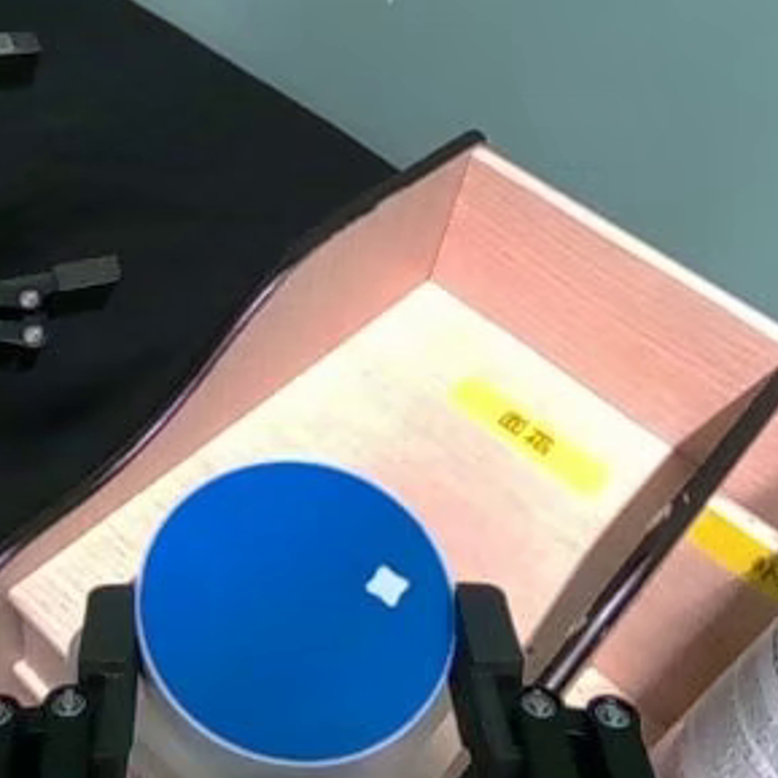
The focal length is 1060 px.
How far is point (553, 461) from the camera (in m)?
0.301
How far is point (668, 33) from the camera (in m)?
0.416
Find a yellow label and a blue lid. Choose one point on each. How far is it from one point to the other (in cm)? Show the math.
Yellow label: pixel (518, 426), depth ≈ 30.9 cm
Blue lid: pixel (297, 628), depth ≈ 15.6 cm
Difference across the image ≈ 7.2 cm
Depth difference = 30.9 - 15.6 = 15.3 cm
Straight-line distance = √(difference across the image² + depth difference²) = √(7.2² + 15.3²) = 16.9 cm
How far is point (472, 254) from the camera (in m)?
0.330
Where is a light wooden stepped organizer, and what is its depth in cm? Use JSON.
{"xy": [483, 351], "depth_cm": 32.9}
